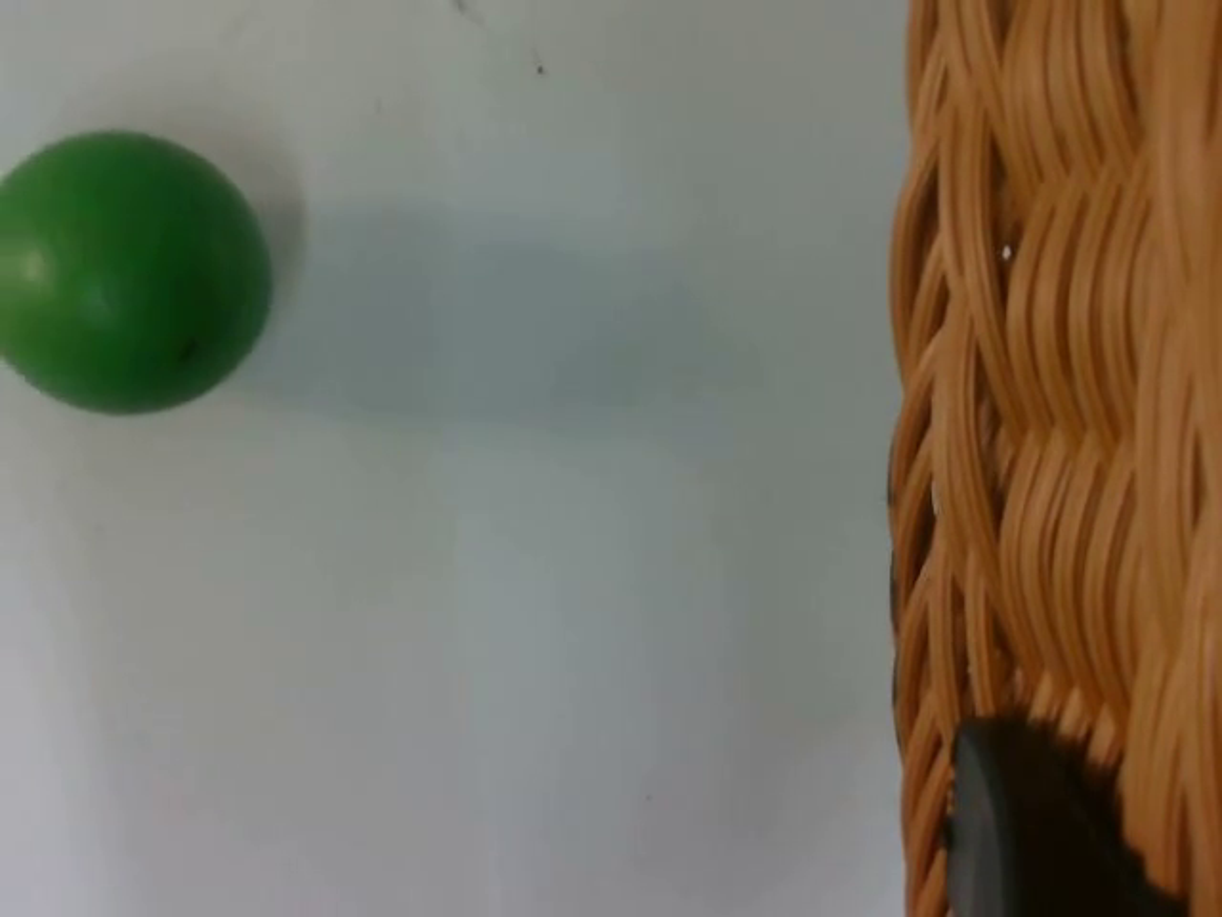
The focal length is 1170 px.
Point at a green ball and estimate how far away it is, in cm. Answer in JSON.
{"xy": [134, 249], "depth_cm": 17.7}
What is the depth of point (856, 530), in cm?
30.0
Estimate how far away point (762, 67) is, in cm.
27.0
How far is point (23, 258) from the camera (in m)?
0.176
